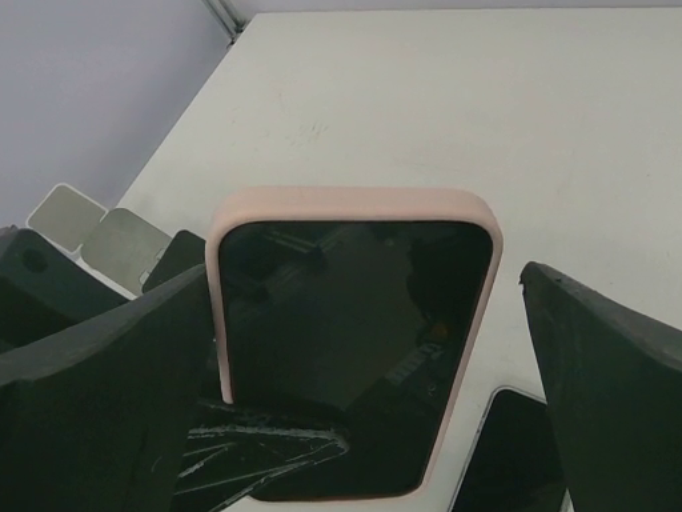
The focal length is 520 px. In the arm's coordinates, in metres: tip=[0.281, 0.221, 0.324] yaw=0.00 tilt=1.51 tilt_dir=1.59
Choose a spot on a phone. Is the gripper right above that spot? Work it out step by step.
Phone: at (350, 291)
Going straight down, the gripper lands at: (372, 276)
Error right in the image ≈ -0.003 m
Error up in the image ≈ -0.008 m
Image right, in the arm's axes = (cos(yaw), sin(yaw)) = (cos(0.00), sin(0.00)) = (1.000, 0.000)
Image up, in the arm's axes = (-sin(yaw), cos(yaw)) = (0.000, 1.000)
Move = error right × image right + error up × image up = -0.003 × (1.000, 0.000) + (-0.008) × (0.000, 1.000) = (-0.003, -0.008) m
Target = tip + move = (0.281, 0.221) + (-0.003, -0.008) = (0.278, 0.213) m
Length of the move = √((-0.003)² + (-0.008)²) = 0.009 m
Lined up (within 0.02 m)? 0.009 < 0.02, so yes
